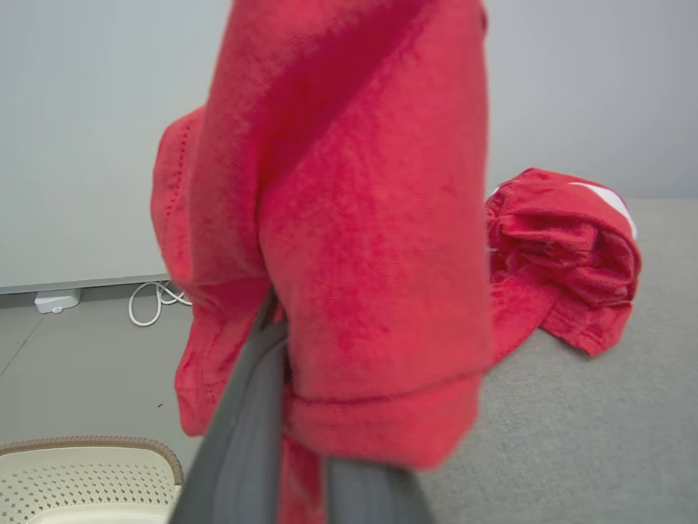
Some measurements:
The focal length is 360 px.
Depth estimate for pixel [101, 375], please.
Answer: 645 mm
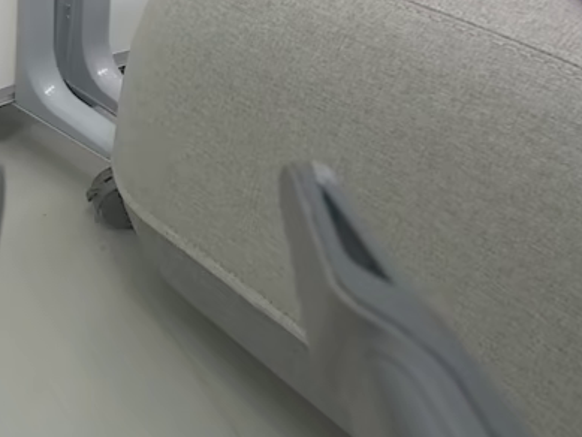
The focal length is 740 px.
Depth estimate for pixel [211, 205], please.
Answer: 483 mm
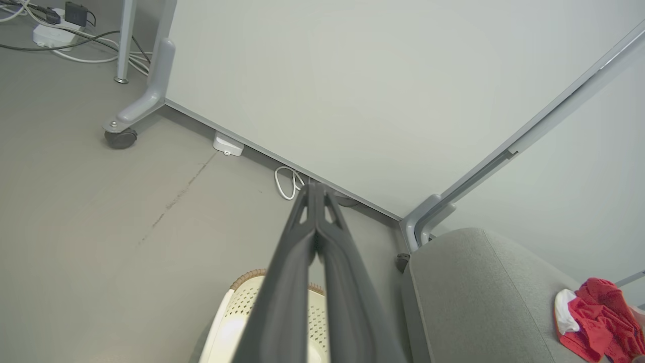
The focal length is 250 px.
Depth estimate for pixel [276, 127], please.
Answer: 746 mm
